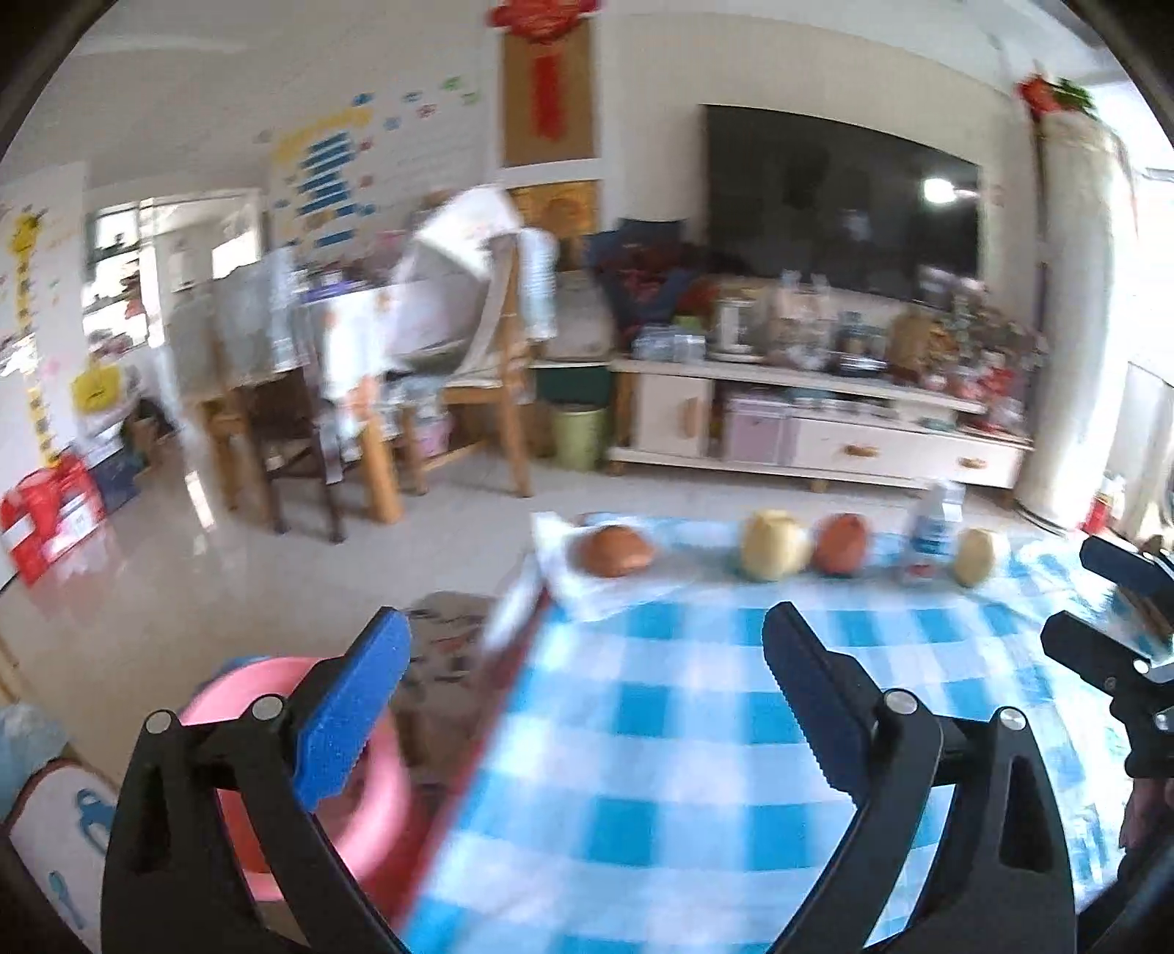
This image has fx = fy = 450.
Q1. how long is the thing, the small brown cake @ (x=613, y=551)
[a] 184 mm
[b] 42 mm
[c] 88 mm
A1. [c]

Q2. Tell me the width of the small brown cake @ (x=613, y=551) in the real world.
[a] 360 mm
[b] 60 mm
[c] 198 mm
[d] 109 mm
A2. [b]

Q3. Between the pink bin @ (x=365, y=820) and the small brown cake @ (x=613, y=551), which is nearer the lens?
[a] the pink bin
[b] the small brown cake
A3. [a]

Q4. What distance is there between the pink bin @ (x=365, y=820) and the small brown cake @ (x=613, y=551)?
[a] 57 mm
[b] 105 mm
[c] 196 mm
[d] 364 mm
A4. [d]

